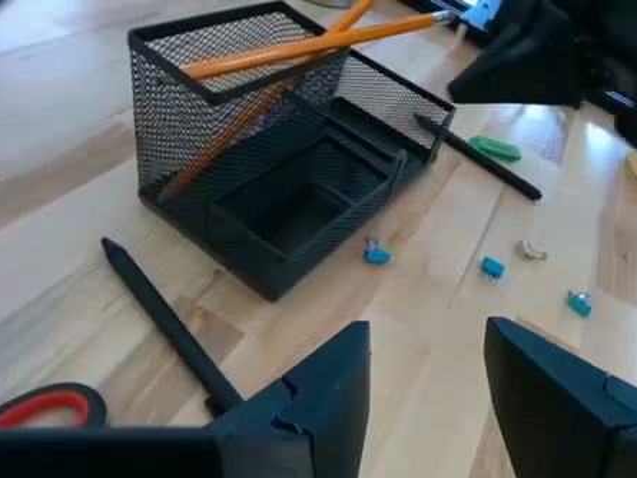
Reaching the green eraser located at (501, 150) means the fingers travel 3.8in right, 0.2in up and 13.8in forward.
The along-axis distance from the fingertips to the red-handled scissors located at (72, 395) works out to 2.3in.
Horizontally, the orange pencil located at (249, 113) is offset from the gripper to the left.
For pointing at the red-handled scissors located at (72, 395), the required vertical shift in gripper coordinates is down.
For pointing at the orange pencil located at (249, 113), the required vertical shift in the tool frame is up.
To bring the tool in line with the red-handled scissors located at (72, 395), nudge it left.
